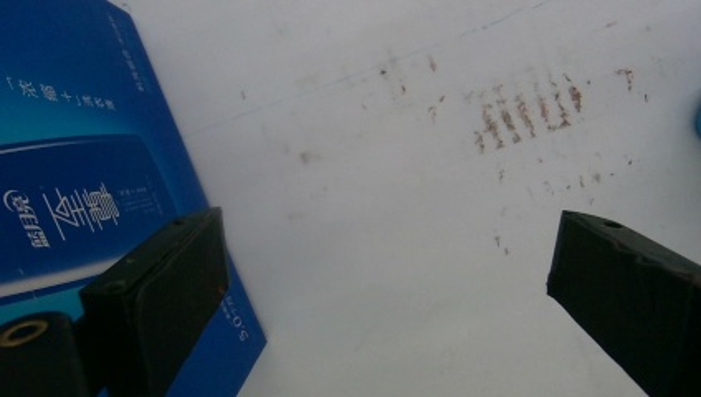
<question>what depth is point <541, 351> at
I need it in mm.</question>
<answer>approximately 256 mm</answer>
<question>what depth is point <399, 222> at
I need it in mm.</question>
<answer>approximately 247 mm</answer>
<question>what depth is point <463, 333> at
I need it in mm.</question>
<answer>approximately 257 mm</answer>
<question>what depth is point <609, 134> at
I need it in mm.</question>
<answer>approximately 232 mm</answer>
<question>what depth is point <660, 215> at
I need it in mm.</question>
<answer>approximately 237 mm</answer>
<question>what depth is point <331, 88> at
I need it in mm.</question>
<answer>approximately 236 mm</answer>
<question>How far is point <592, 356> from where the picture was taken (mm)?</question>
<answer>approximately 255 mm</answer>
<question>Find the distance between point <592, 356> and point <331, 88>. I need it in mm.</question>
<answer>approximately 264 mm</answer>
